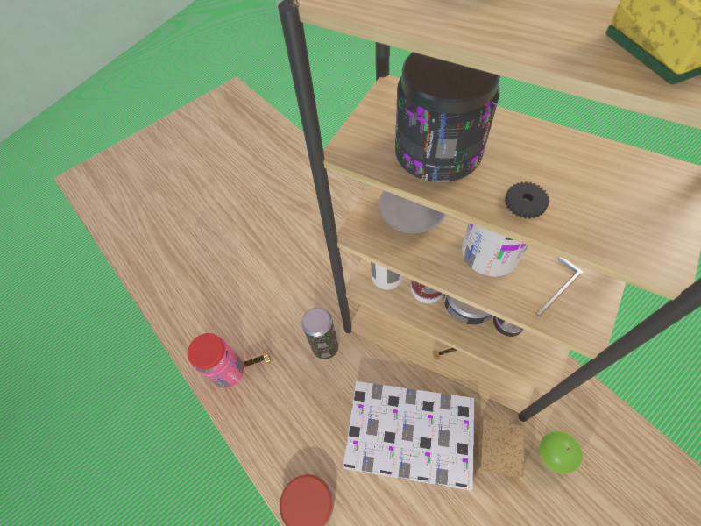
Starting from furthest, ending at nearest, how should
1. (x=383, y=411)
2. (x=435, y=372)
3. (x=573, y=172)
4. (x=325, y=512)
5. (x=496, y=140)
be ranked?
1. (x=435, y=372)
2. (x=383, y=411)
3. (x=325, y=512)
4. (x=496, y=140)
5. (x=573, y=172)

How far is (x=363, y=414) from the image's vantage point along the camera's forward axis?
0.75 meters

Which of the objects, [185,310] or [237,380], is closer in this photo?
[237,380]

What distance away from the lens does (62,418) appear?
175.9 cm

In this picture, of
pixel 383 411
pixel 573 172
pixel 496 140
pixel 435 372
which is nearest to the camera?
pixel 573 172

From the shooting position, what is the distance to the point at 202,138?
117.1 cm

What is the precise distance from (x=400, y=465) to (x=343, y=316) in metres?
0.27

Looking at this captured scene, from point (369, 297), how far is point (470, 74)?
424 mm

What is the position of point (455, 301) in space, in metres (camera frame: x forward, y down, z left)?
(0.663, 0.059, -0.161)

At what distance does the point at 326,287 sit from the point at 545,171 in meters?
0.57

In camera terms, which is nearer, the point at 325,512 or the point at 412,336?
the point at 325,512

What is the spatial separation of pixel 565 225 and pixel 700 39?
185 mm

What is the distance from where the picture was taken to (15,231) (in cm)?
227.3

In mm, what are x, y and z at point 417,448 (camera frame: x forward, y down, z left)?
(721, 310, -112)

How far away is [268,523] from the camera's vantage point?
60.06 inches

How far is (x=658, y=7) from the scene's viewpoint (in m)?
0.24

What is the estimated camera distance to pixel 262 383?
0.82 metres

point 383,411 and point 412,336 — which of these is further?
point 412,336

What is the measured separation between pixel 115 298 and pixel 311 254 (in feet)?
4.88

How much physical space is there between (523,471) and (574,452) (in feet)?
0.27

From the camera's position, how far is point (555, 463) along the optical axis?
0.68 meters

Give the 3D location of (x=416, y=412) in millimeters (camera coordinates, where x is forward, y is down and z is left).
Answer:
(750, 260, -115)

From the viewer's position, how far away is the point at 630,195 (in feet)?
1.32
